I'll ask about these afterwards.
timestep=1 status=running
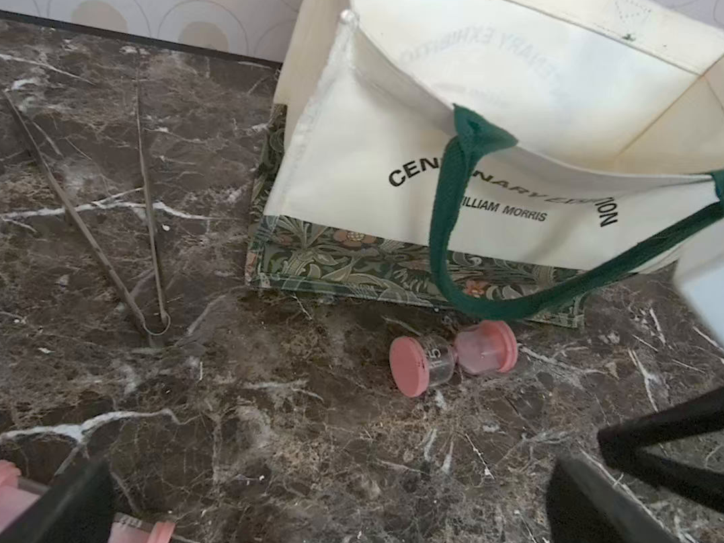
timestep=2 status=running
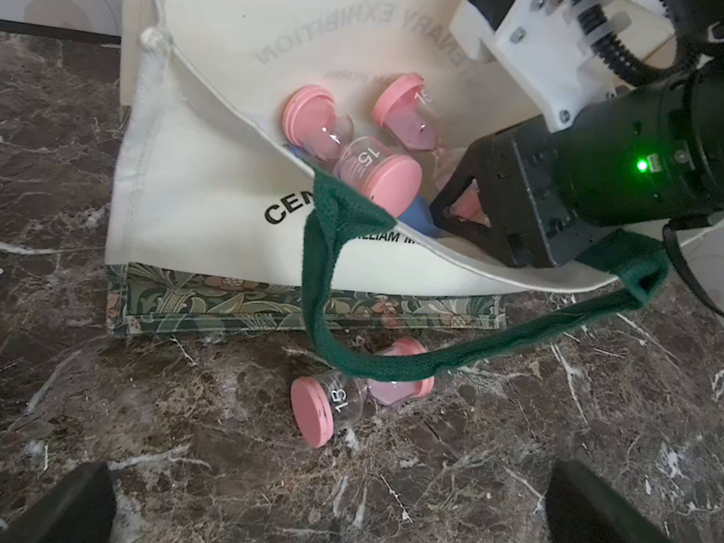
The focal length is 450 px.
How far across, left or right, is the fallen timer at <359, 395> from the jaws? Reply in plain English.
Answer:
The TCP must translate sideways to align with the fallen timer at <359, 395>, by 22 millimetres right.
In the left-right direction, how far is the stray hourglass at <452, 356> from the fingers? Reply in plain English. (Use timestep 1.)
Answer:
I need to move sideways to line up with the stray hourglass at <452, 356>, and the move is 98 millimetres right.
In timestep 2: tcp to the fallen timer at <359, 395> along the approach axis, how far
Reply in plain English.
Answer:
In the gripper's forward direction, the gap from the tips to the fallen timer at <359, 395> measures 169 millimetres.
